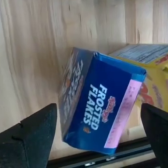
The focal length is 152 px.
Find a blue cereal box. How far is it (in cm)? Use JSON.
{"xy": [96, 112], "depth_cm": 9.9}
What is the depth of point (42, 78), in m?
0.211
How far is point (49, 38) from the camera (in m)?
0.200
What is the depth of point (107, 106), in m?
0.099
